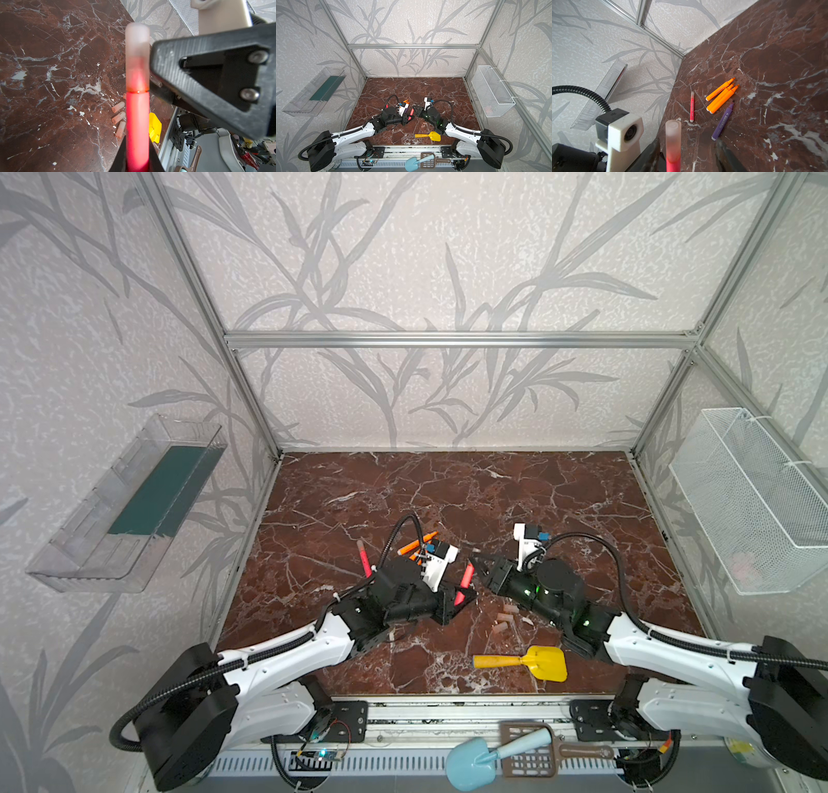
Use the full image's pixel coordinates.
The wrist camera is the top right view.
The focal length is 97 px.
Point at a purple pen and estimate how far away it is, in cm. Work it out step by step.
Pixel: (723, 121)
Endpoints: (713, 140), (733, 102)
Size in pixels = √((733 - 713)² + (140 - 102)²) = 43 px
True size ≈ 11.7 cm
Depth = focal length × true size / size in pixels = 97 × 11.7 / 43 = 26.4 cm
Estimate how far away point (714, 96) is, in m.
0.35
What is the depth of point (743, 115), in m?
0.25
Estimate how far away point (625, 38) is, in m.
0.65
